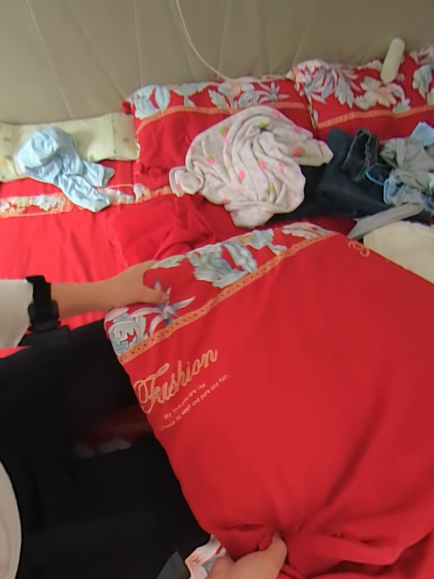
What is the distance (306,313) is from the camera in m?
0.445

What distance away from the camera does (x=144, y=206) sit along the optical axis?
2.510ft

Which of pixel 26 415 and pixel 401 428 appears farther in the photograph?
pixel 26 415

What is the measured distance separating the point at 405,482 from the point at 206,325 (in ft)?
1.115

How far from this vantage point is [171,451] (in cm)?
39.2

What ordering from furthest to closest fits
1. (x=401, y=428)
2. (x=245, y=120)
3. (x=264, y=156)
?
(x=245, y=120)
(x=264, y=156)
(x=401, y=428)

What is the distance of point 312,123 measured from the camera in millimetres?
852

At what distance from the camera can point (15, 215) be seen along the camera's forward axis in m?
0.844

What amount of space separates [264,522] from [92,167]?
104.7 centimetres

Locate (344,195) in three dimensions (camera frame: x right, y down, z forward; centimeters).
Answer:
(34.3, -25.2, 69.6)

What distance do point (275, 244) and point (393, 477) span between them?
0.424 metres

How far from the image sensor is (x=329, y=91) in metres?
0.798

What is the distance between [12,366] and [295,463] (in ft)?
1.566

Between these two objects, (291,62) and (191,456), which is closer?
(191,456)

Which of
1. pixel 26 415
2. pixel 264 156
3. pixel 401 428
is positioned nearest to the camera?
pixel 401 428

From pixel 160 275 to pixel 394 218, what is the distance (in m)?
0.608

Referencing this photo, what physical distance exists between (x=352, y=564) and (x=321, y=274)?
1.379ft

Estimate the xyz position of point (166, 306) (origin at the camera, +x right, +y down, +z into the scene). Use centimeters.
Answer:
(-9.3, 3.1, 47.0)

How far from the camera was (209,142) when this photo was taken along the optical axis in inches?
33.35

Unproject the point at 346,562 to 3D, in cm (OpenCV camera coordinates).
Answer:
(16.4, 34.6, 32.7)

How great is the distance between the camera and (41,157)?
0.852 meters

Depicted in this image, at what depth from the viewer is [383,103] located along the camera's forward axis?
79.2 centimetres

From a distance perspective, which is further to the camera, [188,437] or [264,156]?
[264,156]
